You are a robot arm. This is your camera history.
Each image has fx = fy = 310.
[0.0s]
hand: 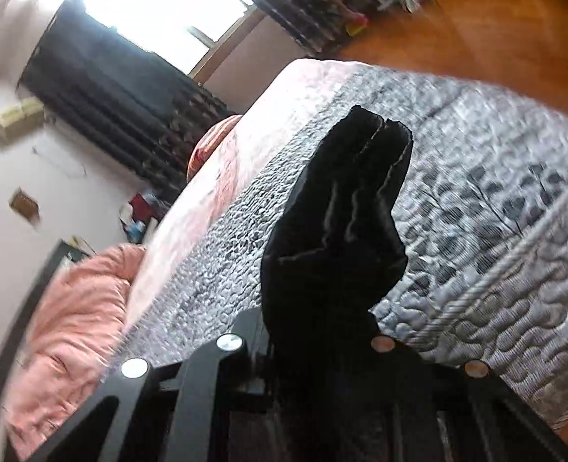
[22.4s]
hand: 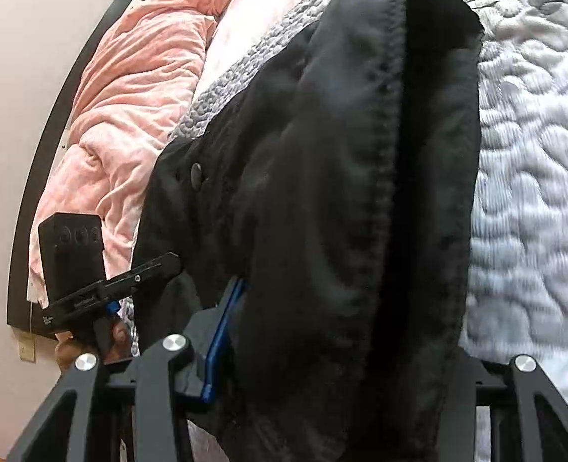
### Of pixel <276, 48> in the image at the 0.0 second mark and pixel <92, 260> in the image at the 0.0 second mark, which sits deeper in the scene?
Pixel <276, 48> in the image at the 0.0 second mark.

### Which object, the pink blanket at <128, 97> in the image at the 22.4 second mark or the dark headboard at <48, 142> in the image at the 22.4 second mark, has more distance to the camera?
The dark headboard.

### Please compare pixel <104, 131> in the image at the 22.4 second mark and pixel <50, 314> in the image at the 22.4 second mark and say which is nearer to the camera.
Pixel <50, 314> in the image at the 22.4 second mark.

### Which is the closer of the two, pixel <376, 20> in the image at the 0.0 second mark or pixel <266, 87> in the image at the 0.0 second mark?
Pixel <376, 20> in the image at the 0.0 second mark.

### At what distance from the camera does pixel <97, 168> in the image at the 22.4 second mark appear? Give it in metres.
0.72 metres.

